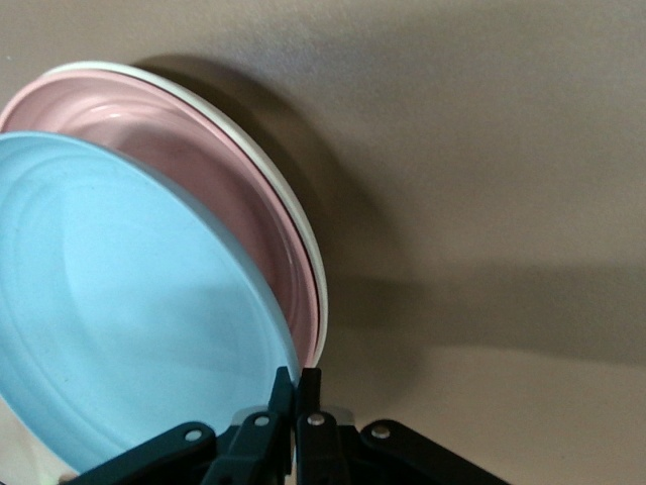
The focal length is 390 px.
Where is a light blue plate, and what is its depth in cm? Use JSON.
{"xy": [142, 323], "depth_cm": 19.6}
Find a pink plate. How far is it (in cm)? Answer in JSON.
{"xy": [113, 110], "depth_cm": 17.6}
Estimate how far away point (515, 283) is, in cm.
15.6
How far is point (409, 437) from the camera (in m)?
0.11
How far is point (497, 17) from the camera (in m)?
0.12
